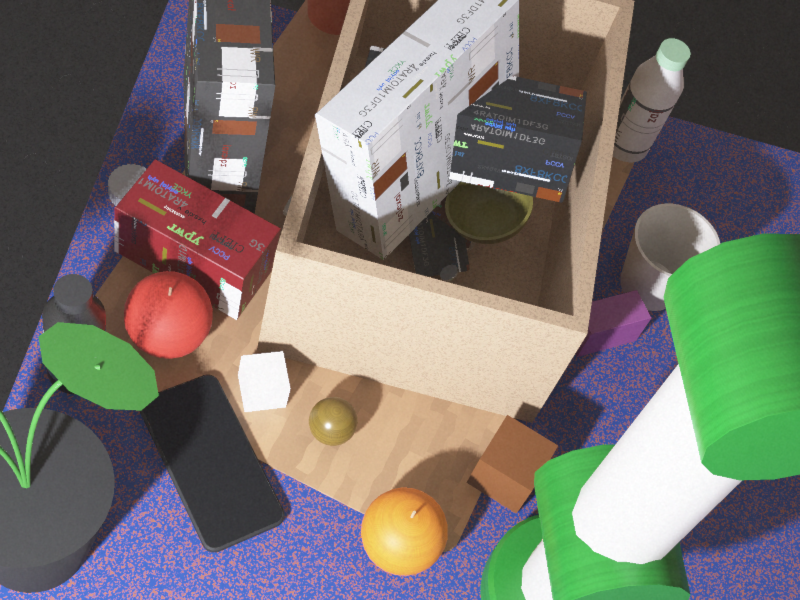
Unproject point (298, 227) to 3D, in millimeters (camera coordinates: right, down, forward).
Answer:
(-82, -59, 1103)

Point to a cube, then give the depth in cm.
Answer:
(263, 381), 117.6 cm

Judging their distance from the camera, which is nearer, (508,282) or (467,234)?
(467,234)

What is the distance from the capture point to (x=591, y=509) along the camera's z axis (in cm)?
96.8

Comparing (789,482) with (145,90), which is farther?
(145,90)

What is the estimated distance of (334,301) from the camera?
1136mm

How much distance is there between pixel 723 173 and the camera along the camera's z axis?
56.75 inches

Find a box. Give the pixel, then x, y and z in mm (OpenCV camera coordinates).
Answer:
(412, 118), at (10, -149, 1120)

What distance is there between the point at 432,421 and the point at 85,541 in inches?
13.91

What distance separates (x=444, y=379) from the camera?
121.0 centimetres

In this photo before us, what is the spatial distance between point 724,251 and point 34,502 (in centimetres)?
54.1

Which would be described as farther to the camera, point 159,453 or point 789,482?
point 789,482

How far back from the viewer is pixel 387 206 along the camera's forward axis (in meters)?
1.165

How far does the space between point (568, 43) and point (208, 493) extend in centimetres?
56.9

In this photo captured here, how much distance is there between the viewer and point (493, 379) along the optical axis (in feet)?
3.914

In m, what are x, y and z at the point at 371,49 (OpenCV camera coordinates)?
(-0.026, -0.226, 1.226)

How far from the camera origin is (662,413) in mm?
846

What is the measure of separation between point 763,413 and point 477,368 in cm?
47.4

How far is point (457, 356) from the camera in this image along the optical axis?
1.172m
